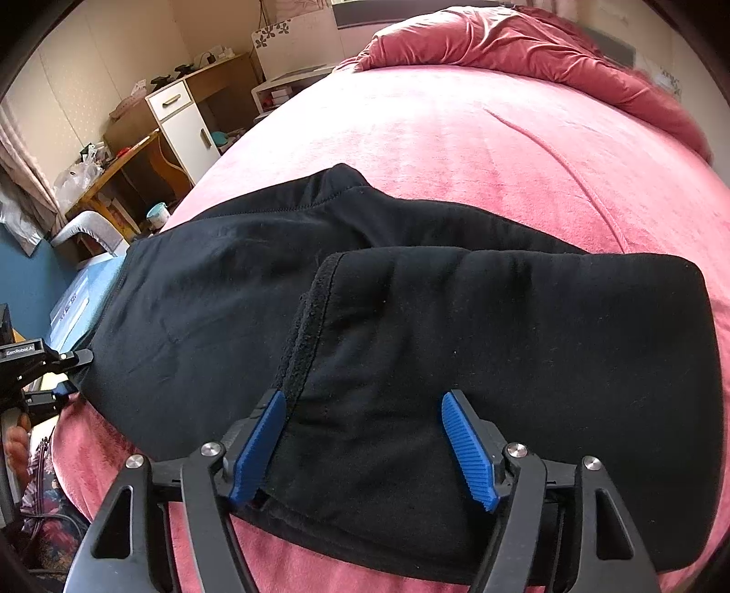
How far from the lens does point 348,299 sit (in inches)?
5.32

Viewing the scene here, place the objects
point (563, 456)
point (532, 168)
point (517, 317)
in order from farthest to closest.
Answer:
point (532, 168) → point (517, 317) → point (563, 456)

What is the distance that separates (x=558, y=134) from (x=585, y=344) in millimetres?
354

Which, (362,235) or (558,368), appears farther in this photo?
(362,235)

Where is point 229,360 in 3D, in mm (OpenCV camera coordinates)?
(-75, 23, 146)

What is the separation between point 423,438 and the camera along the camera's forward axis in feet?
0.348

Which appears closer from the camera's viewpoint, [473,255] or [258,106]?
[473,255]

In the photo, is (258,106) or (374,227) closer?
(374,227)

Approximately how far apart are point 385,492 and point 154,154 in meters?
1.408

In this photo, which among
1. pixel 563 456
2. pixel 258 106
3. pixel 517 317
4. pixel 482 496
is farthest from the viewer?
pixel 258 106

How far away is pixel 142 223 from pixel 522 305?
1519 mm

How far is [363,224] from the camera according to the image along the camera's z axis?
6.89 inches

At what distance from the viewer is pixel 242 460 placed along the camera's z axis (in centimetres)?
6.6

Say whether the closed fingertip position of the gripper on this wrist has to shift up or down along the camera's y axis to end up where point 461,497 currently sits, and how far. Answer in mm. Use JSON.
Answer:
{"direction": "down", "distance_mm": 33}

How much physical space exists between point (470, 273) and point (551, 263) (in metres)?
0.048

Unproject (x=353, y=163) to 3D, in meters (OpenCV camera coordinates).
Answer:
(-0.008, -0.151, 0.245)

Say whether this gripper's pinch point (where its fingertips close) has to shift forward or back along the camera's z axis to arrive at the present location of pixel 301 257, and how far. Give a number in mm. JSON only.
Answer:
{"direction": "forward", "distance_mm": 46}

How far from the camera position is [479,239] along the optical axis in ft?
0.500

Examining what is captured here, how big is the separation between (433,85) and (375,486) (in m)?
0.661

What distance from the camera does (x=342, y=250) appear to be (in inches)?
6.80

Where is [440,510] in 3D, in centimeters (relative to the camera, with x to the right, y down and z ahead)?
(3.0, 7.4, 8.9)

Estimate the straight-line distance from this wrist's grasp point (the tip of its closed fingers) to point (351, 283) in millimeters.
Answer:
55

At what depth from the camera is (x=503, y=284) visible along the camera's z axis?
0.403 ft

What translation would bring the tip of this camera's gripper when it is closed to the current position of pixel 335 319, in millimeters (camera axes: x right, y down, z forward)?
(-14, -36, 4)

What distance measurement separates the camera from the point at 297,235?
7.13 inches

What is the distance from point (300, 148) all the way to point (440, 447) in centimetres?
33.8

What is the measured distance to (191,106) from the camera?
0.929 m
